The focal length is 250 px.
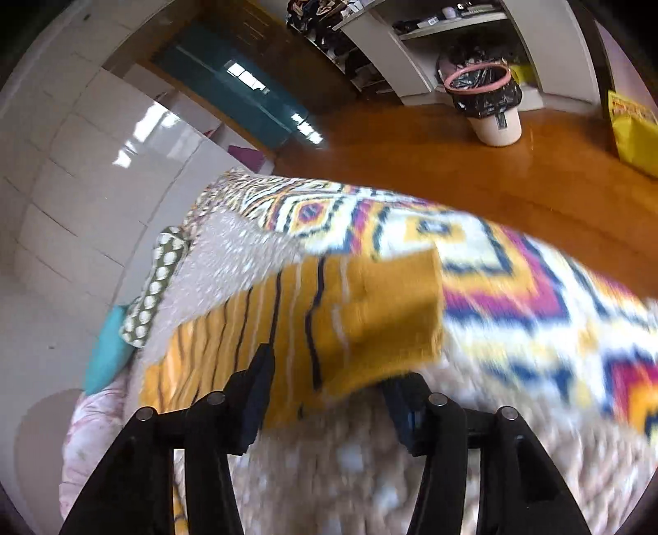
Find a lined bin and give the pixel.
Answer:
[489, 108]

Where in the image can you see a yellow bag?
(632, 127)

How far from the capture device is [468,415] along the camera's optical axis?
0.066 m

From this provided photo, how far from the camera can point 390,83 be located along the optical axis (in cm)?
116.2

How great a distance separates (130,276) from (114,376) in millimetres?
1362

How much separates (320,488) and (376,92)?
7.770 ft

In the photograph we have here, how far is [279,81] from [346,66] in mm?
1295

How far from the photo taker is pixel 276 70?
7.014 ft

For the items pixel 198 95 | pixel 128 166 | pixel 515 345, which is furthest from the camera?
pixel 198 95

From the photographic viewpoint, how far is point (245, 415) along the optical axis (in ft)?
0.233

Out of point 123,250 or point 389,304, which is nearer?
point 389,304

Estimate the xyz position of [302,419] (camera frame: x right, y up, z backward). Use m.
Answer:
(-0.012, -0.075, -0.126)

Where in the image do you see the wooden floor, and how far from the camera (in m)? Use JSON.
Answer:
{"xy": [452, 164], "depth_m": 0.846}

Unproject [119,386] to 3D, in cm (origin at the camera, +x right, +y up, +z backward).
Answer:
(-87.3, -43.7, -74.9)

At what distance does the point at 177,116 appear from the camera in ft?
5.057

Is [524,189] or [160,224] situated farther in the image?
[160,224]

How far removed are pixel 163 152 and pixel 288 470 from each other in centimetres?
233.3

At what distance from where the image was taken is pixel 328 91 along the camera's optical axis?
2.061 metres

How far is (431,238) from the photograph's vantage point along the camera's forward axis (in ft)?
0.452

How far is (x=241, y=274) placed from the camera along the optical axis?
256mm
